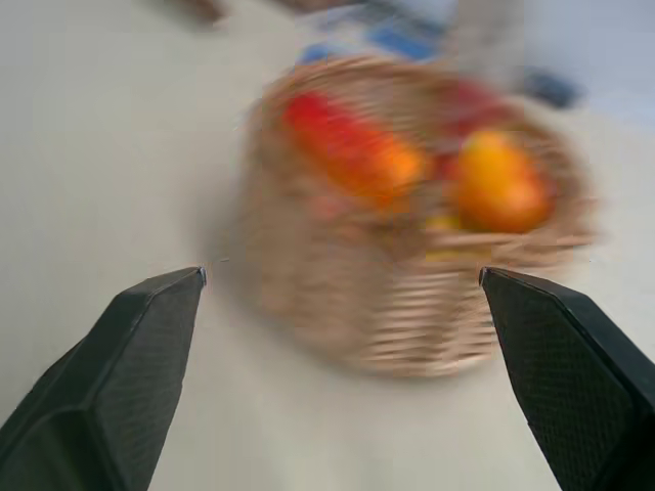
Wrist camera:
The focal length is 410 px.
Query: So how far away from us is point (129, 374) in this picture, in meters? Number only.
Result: 0.063
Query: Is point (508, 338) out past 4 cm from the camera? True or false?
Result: True
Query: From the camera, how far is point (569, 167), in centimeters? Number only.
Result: 23.4
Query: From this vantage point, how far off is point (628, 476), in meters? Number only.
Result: 0.061
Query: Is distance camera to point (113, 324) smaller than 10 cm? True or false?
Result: True
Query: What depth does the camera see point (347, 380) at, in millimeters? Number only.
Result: 216
